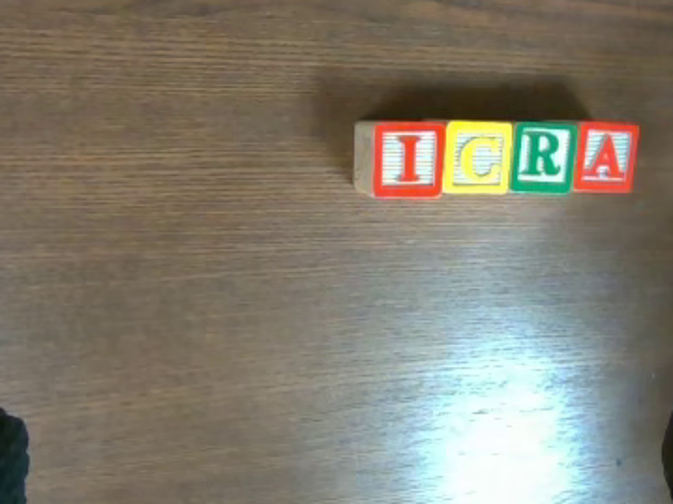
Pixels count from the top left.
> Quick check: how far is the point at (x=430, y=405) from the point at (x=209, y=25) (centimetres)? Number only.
20.7
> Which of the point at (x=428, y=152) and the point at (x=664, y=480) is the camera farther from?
point at (x=428, y=152)
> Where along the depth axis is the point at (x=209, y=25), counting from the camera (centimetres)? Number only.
24.4
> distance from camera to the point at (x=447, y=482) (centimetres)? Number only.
32.3
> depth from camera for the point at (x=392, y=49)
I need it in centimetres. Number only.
26.4
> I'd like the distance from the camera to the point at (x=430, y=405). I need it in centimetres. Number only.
31.0
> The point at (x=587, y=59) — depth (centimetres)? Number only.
28.7
